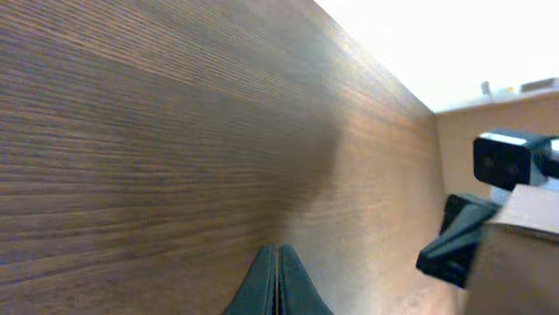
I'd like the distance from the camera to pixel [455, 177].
0.80 m.
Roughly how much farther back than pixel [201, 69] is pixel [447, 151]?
0.62 m.
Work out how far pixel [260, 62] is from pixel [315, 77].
0.09 m.
